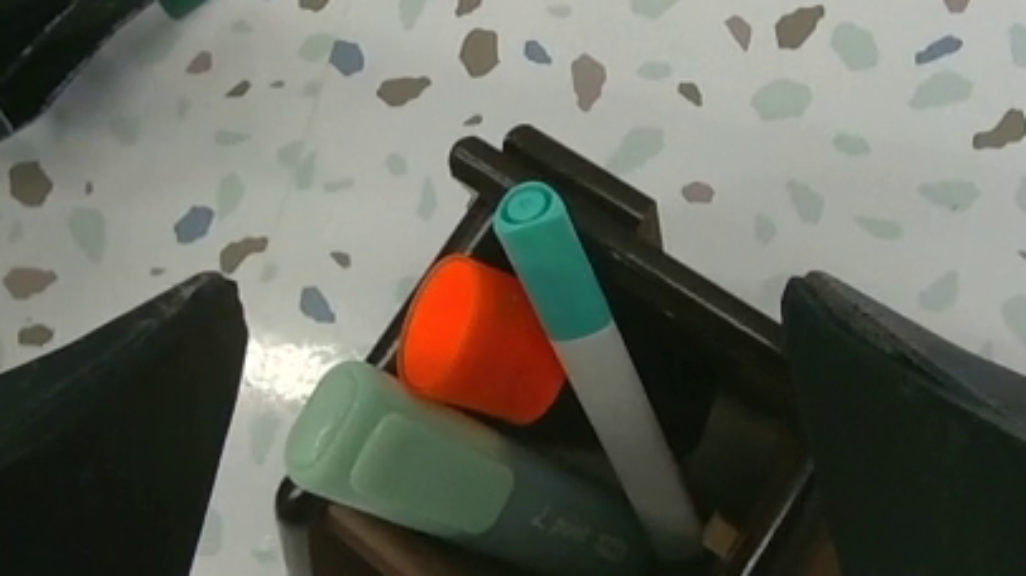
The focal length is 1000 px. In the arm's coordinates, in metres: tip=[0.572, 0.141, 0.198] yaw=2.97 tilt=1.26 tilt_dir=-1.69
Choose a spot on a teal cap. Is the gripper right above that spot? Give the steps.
Teal cap: at (534, 226)
Where the gripper would land: (544, 348)
Offset right in the image ≈ 0.002 m
Offset up in the image ≈ 0.016 m
Image right, in the arm's axes = (cos(yaw), sin(yaw)) = (cos(2.97), sin(2.97)) = (-0.985, 0.171)
Image up, in the arm's axes = (-sin(yaw), cos(yaw)) = (-0.171, -0.985)
Move = offset right * image right + offset up * image up = 0.002 * (-0.985, 0.171) + 0.016 * (-0.171, -0.985) = (-0.005, -0.015) m
Target = tip + move = (0.572, 0.141) + (-0.005, -0.015) = (0.567, 0.126) m
Length of the move = sqrt((-0.005)^2 + (-0.015)^2) = 0.016 m
Lined up (within 0.02 m)? 0.016 < 0.02, so yes
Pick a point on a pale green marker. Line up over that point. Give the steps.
Pale green marker: at (387, 453)
Where the gripper would land: (544, 348)
Offset right in the image ≈ -0.024 m
Offset up in the image ≈ -0.019 m
Image right, in the arm's axes = (cos(yaw), sin(yaw)) = (cos(2.97), sin(2.97)) = (-0.985, 0.171)
Image up, in the arm's axes = (-sin(yaw), cos(yaw)) = (-0.171, -0.985)
Move = offset right * image right + offset up * image up = -0.024 * (-0.985, 0.171) + (-0.019) * (-0.171, -0.985) = (0.027, 0.015) m
Target = tip + move = (0.572, 0.141) + (0.027, 0.015) = (0.599, 0.156) m
Length of the move = sqrt(0.027^2 + 0.015^2) = 0.031 m
Lined up before moving (within 0.02 m)? 0.031 >= 0.02, so no
